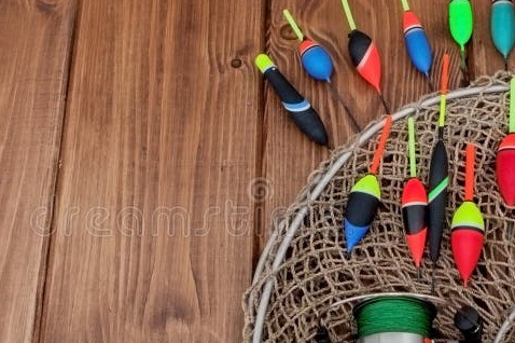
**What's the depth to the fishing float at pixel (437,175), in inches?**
The depth is 40.1 in.

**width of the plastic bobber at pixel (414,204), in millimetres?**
That'd be about 16 mm.

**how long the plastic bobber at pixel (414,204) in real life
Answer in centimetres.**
Roughly 9.1 cm at its longest.

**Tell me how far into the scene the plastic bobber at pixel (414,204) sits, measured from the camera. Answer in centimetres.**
The camera is 100.7 cm from the plastic bobber at pixel (414,204).

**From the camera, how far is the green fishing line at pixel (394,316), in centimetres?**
Maybe 94.9 cm.

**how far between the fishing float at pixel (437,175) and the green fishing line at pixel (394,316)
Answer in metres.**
Best guess: 0.113 m.

